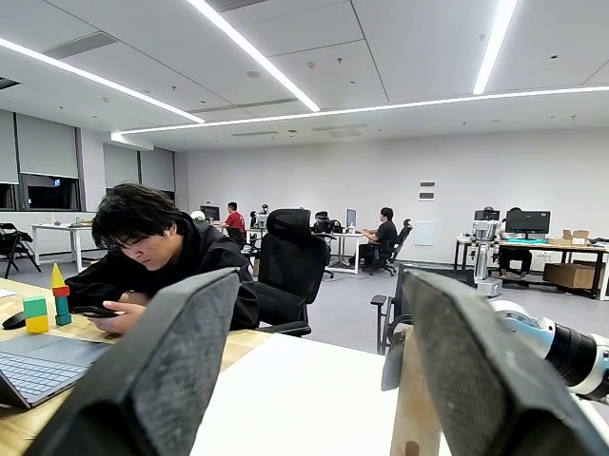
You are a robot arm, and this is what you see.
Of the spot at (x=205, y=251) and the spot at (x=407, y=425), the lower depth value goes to the spot at (x=407, y=425).
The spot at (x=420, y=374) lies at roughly 246mm from the camera.
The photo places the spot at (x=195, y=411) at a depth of 70mm.
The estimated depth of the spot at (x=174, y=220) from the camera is 832mm.
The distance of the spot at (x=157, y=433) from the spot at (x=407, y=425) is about 253mm.
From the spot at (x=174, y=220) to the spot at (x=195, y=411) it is 856mm.
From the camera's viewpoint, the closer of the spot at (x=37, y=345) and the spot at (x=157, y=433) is the spot at (x=157, y=433).
